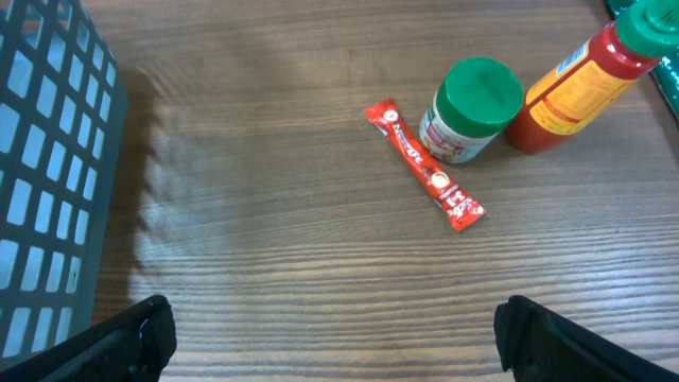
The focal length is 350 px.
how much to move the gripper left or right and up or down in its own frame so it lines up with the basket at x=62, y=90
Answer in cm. Left 20 cm / up 3 cm.
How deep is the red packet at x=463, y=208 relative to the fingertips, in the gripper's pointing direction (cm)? 21 cm.
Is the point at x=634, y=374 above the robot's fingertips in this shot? No.
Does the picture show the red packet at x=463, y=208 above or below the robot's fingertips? Above.
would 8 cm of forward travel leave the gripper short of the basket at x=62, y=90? Yes.
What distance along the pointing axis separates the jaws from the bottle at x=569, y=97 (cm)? 21 cm.
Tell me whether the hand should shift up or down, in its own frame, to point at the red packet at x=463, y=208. Down.
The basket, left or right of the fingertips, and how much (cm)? Left 20 cm.
